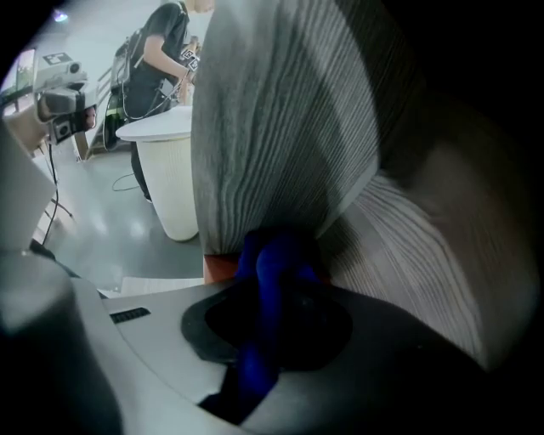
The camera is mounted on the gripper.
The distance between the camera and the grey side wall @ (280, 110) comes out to 4.7 cm.
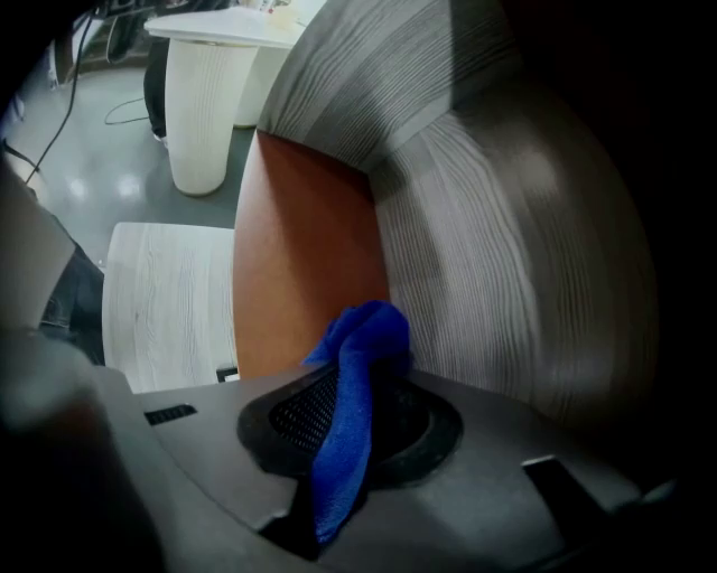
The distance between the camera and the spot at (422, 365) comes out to 13.4 cm.
